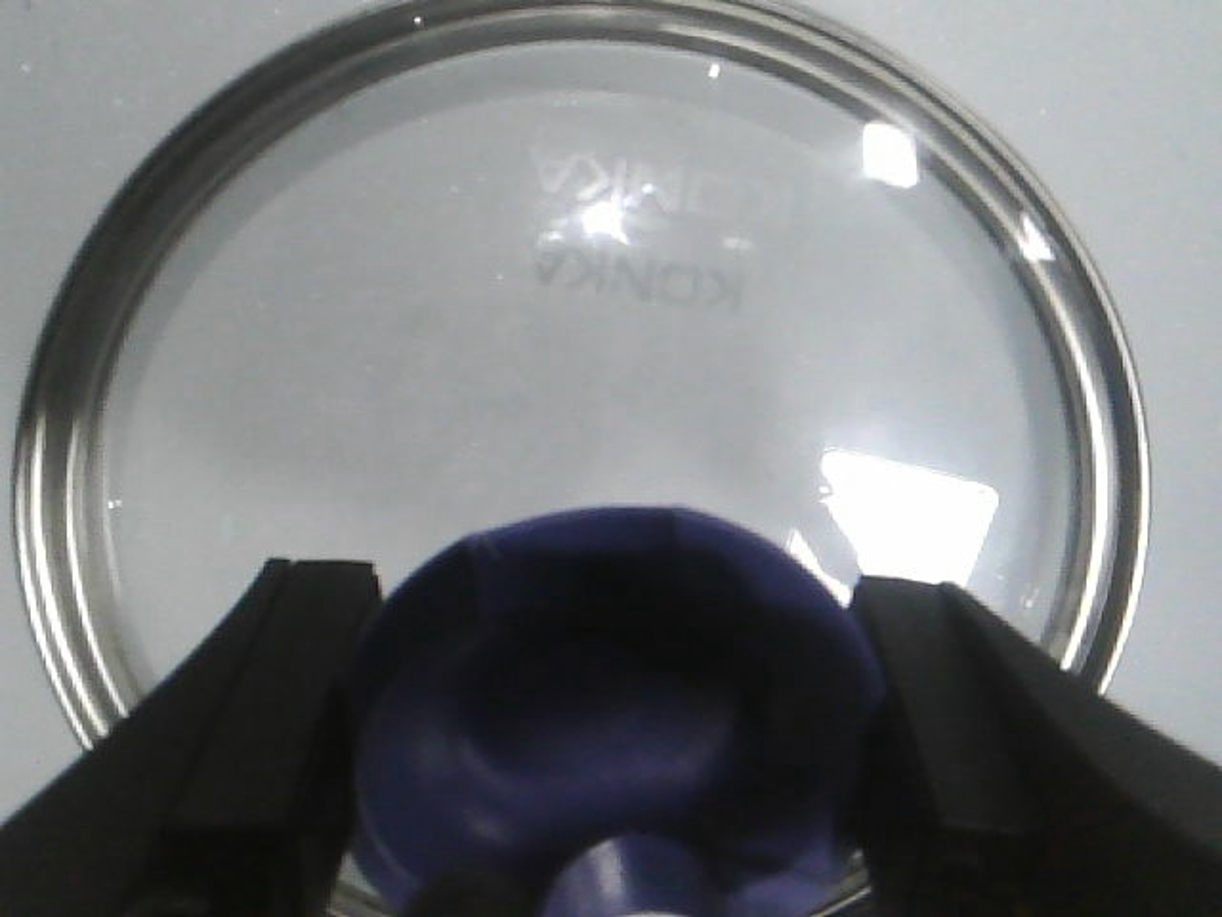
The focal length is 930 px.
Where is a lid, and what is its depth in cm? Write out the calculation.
Location: (697, 262)
Edges: (32, 384), (1114, 321)
Size in pixels = √((1114 − 32)² + (384 − 321)²) = 1084 px
Real size ≈ 16.8 cm
Depth = focal length × real size ÷ size in pixels = 930 × 16.8 ÷ 1084 = 14.4 cm
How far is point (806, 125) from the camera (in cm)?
14.2
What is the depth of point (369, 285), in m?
0.14
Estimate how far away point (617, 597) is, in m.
0.09
